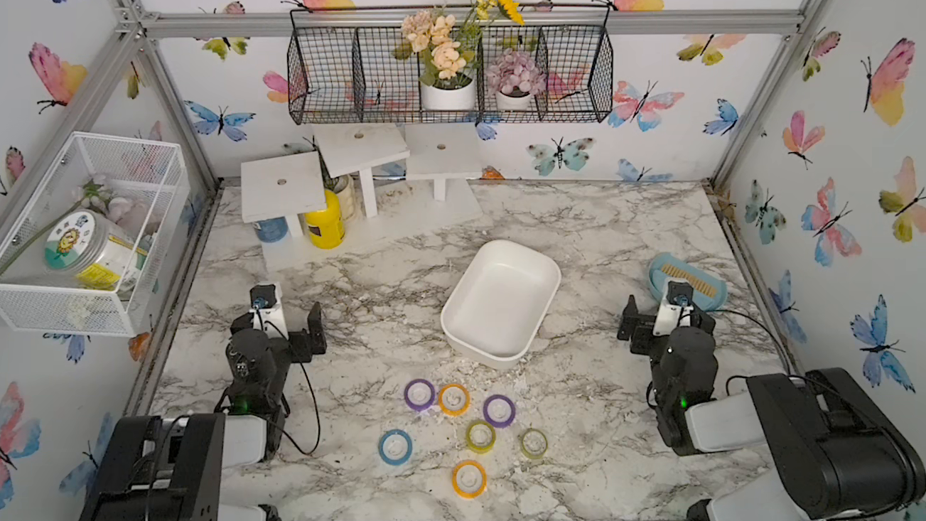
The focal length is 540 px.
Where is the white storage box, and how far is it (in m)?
(499, 306), 1.022 m
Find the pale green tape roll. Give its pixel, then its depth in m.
(534, 441), 0.864 m
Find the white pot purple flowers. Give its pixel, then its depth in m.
(516, 76), 0.889 m
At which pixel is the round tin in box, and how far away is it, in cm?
(80, 239), 64.2 cm
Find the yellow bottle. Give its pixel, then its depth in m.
(325, 229), 1.043 m
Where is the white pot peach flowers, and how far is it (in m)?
(444, 47), 0.820 m
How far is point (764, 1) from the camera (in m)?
0.95
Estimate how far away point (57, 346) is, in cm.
81.7
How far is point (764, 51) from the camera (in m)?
1.02
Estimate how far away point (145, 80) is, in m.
1.02
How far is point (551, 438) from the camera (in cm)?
87.4
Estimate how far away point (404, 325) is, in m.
1.00
